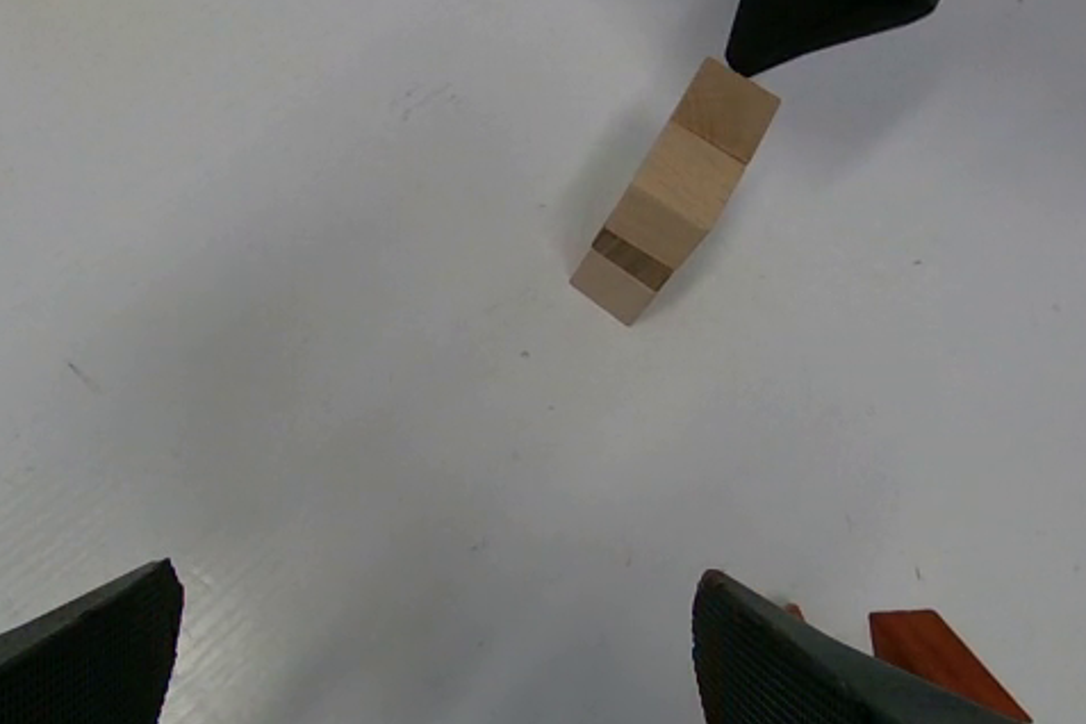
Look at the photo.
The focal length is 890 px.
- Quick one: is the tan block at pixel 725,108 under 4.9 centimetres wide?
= yes
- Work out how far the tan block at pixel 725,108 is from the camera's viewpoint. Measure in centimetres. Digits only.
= 29.4
